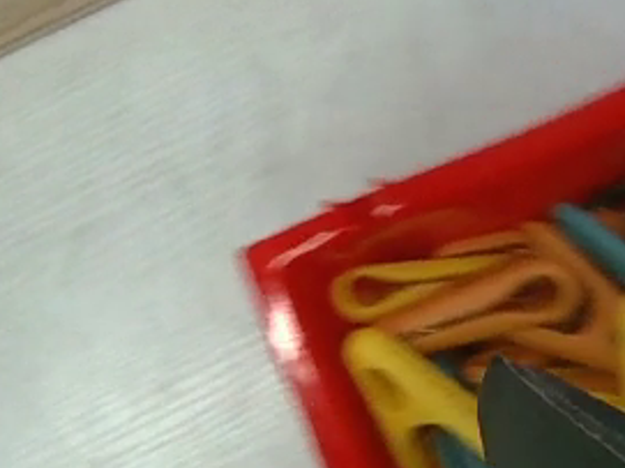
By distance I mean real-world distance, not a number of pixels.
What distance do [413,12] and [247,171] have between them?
81 mm

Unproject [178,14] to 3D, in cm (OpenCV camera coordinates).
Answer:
(-5.1, -8.3, 34.2)

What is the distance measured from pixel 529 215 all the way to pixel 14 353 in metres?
0.19

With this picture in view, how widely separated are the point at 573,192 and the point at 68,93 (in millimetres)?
191

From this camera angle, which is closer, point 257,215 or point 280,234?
point 280,234

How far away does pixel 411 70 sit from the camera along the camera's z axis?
322mm

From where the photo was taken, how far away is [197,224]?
1.073ft

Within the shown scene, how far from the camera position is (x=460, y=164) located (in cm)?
23.6

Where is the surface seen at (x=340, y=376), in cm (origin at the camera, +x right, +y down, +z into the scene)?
(0.7, 3.8, 24.0)

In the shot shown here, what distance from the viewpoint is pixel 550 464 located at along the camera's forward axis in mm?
119

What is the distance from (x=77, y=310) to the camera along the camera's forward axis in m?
0.33

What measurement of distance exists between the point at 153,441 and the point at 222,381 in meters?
0.03

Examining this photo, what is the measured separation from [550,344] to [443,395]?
1.36 inches

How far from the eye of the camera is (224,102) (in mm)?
333

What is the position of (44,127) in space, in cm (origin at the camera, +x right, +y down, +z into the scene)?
(-10.3, -4.1, 34.5)

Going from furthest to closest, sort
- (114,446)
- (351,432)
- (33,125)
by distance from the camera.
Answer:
(33,125) > (114,446) > (351,432)

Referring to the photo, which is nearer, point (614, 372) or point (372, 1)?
point (614, 372)

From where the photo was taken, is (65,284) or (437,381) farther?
(65,284)

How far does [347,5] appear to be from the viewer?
33.1 cm

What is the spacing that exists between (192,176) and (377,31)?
8.4cm

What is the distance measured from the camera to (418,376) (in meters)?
0.24

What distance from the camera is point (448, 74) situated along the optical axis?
319 millimetres

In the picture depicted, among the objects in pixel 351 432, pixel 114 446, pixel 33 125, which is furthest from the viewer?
pixel 33 125
